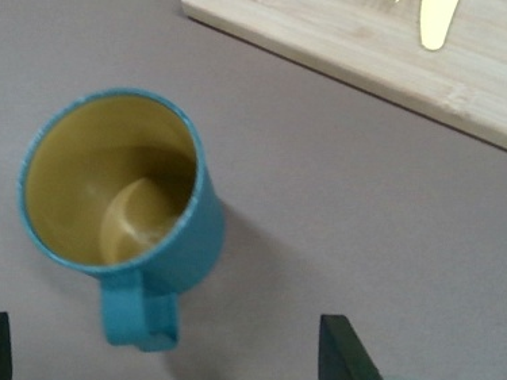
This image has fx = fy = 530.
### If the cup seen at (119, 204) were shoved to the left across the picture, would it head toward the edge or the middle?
The edge.

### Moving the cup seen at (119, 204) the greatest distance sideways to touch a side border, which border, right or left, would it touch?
Right.

